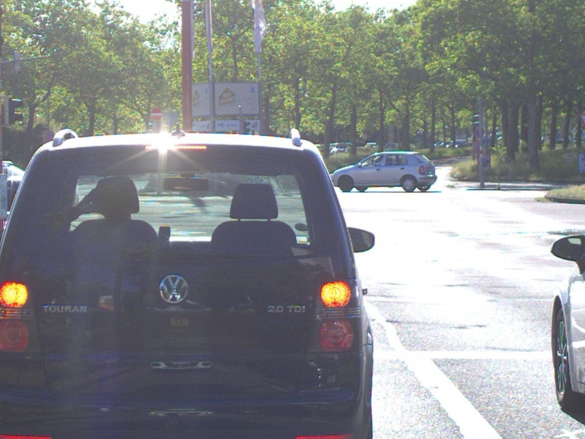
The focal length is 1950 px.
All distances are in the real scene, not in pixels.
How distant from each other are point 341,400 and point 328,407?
3.1 inches

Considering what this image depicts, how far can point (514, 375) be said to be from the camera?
13.9 metres

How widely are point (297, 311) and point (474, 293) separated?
14.5 meters

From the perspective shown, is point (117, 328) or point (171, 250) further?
point (171, 250)

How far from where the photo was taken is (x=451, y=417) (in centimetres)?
1159

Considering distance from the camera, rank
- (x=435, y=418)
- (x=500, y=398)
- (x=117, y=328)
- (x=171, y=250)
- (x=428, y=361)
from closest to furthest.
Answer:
(x=117, y=328) < (x=171, y=250) < (x=435, y=418) < (x=500, y=398) < (x=428, y=361)

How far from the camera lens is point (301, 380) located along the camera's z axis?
800 centimetres

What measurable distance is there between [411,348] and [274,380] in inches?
307

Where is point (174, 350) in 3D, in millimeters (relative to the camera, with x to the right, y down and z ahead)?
(-488, 538, 8054)

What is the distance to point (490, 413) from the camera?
38.9ft

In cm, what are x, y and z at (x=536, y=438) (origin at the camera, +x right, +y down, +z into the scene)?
(134, 119, 1072)

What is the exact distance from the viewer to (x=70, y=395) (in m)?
8.02

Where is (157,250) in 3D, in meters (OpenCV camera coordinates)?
(-0.68, 0.15, 9.79)

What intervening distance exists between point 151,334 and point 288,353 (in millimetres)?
571

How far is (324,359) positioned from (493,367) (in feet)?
20.9

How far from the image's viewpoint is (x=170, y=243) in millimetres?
9704

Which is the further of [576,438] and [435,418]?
[435,418]

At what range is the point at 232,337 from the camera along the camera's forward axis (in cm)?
809

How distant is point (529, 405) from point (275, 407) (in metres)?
4.46

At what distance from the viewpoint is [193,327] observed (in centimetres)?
803

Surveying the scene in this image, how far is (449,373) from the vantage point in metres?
13.9

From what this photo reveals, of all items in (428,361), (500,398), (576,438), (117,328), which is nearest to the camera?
(117,328)

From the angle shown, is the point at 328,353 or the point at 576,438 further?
the point at 576,438
